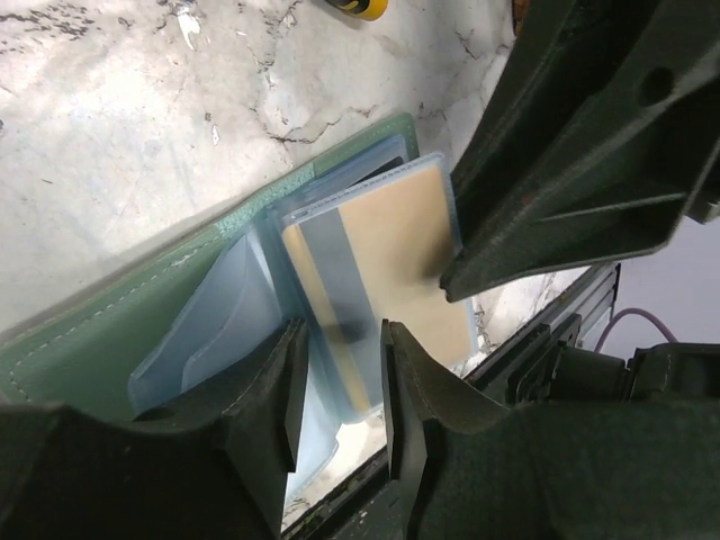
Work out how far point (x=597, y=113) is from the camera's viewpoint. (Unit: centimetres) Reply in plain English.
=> In camera coordinates, point (x=597, y=113) has a depth of 11.8 cm.
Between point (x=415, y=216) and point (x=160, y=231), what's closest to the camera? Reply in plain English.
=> Measured from the camera, the closer of point (x=415, y=216) and point (x=160, y=231) is point (x=160, y=231).
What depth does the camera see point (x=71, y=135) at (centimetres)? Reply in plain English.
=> Seen from the camera, point (x=71, y=135) lies at a depth of 9.5 cm.
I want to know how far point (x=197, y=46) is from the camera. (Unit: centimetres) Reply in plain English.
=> Looking through the camera, point (x=197, y=46) is about 11.3 cm away.
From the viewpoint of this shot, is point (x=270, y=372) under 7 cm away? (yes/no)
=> no
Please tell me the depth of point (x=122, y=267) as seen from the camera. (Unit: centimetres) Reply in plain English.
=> In camera coordinates, point (x=122, y=267) has a depth of 10.8 cm.
